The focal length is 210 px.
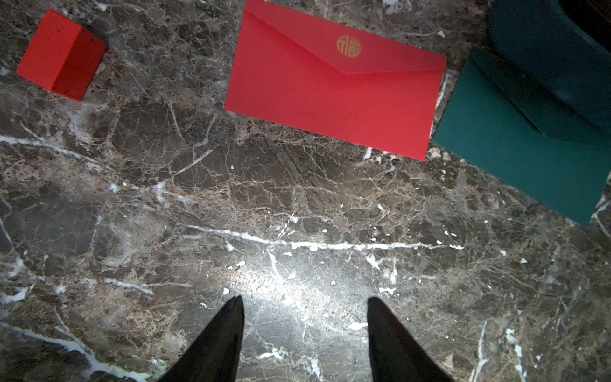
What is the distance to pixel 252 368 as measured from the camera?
0.742ft

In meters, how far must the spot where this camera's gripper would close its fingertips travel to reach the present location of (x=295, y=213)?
0.133

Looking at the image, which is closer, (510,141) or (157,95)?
(157,95)

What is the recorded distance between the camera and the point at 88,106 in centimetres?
20.7

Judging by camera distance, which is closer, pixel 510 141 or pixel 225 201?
pixel 225 201

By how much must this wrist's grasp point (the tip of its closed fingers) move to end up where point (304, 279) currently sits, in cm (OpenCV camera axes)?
(0.5, 4.3, 13.3)

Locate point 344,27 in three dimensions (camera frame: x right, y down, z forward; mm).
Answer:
(47, -155, 224)

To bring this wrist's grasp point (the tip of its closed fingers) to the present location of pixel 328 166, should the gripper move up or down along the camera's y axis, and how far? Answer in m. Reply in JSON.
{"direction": "up", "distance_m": 0.070}

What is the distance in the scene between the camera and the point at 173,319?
0.218 metres

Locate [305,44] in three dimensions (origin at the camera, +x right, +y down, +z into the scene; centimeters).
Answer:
(0.6, -13.7, 22.2)

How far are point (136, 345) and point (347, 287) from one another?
0.726ft

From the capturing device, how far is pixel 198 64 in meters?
0.215

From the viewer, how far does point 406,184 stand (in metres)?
0.236

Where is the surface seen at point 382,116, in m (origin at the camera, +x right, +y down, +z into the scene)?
(0.089, -0.069, 0.231)

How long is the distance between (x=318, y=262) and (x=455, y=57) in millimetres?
260

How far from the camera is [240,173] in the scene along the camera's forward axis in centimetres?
22.0

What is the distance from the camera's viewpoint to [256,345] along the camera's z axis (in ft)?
0.741

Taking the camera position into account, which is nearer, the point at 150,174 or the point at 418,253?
the point at 150,174

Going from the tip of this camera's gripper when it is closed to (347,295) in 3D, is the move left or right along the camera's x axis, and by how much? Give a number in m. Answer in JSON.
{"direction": "right", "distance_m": 0.052}

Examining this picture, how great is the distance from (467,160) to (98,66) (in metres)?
0.394

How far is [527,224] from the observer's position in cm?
25.0

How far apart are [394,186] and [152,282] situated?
0.267 meters

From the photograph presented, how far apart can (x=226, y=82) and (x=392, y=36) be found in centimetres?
18.3

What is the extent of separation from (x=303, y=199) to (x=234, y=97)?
0.121 metres

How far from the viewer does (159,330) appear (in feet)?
0.712
